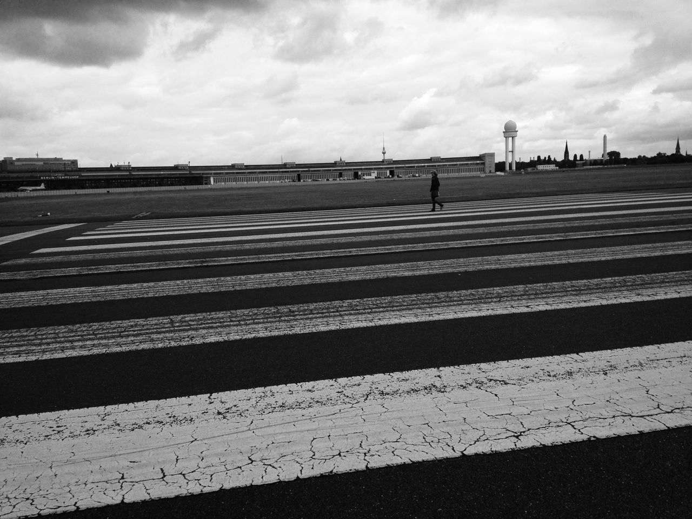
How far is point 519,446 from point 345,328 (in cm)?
208

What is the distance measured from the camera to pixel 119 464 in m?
2.42

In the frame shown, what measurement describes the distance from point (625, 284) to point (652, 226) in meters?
5.28

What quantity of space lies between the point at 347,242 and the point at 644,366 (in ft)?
22.1

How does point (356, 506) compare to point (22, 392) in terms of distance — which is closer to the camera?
point (356, 506)

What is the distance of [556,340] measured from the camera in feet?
12.5

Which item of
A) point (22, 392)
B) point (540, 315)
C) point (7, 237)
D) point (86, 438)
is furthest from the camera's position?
point (7, 237)

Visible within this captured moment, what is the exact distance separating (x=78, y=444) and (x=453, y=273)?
4.79m

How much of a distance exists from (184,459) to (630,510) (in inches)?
79.0

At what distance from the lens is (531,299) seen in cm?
499

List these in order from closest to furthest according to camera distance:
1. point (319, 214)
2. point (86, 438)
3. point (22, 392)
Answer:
point (86, 438)
point (22, 392)
point (319, 214)

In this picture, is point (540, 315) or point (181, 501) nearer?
point (181, 501)

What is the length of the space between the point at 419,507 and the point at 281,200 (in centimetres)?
2624

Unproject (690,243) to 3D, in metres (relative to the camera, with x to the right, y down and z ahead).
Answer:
(5.50, -0.26, 7.85)

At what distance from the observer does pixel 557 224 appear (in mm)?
10820

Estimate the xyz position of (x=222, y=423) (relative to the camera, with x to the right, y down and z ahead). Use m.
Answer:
(-0.69, 0.92, 2.76)

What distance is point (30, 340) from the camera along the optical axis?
14.2 feet

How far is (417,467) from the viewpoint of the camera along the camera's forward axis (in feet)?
7.47

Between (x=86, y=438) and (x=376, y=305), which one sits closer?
(x=86, y=438)

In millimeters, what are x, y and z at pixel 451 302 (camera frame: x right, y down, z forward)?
(1076, 437, 5004)

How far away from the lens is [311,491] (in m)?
2.15

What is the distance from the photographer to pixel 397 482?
219 cm

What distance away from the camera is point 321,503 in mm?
2088
